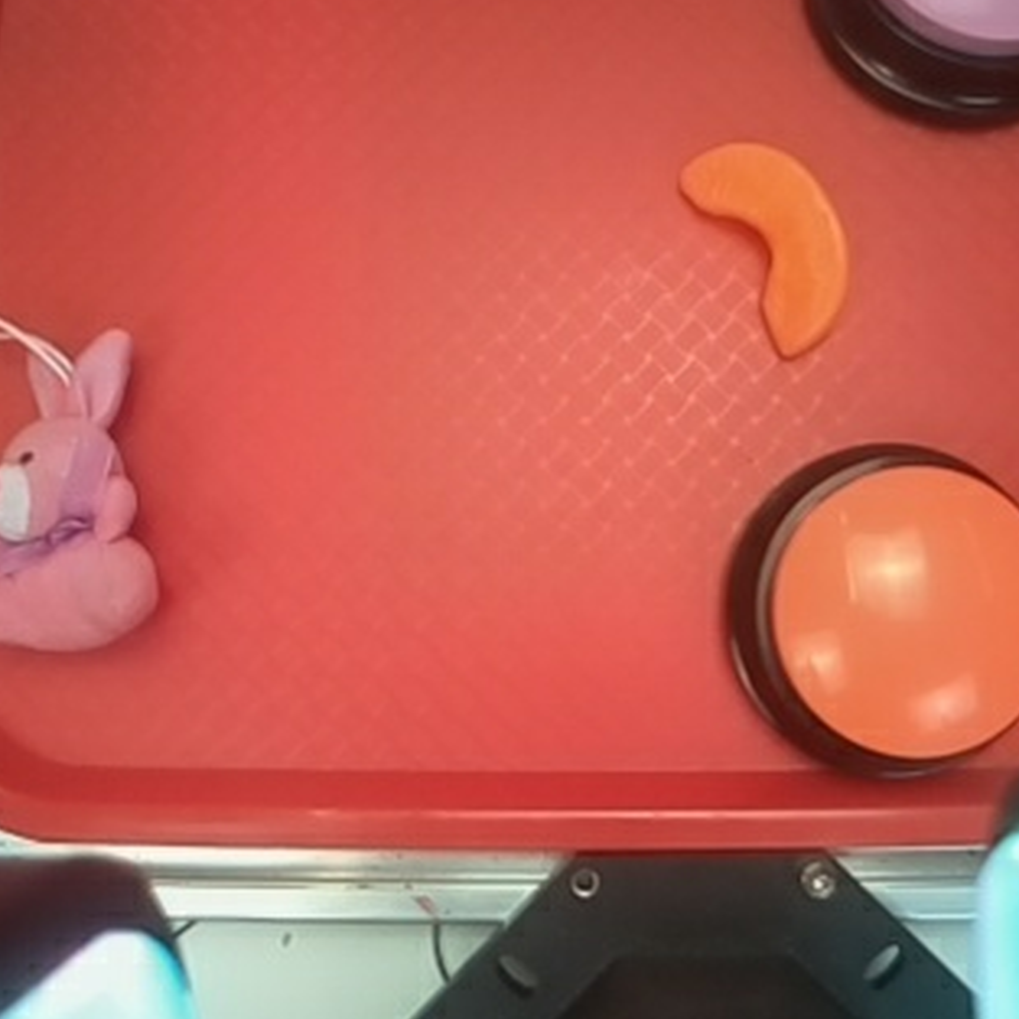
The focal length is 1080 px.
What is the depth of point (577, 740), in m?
0.285
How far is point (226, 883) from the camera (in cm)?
28.3
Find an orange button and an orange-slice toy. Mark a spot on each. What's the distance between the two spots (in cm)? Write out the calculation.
Orange button: at (913, 603), depth ~ 25.5 cm
Orange-slice toy: at (776, 239), depth ~ 28.4 cm
Difference across the image ~ 9.9 cm
Depth difference = 28.4 - 25.5 = 2.9 cm
Distance = sqrt(difference across the image**2 + depth difference**2) = sqrt(9.9**2 + 2.9**2) = 10.3 cm
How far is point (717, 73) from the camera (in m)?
0.300
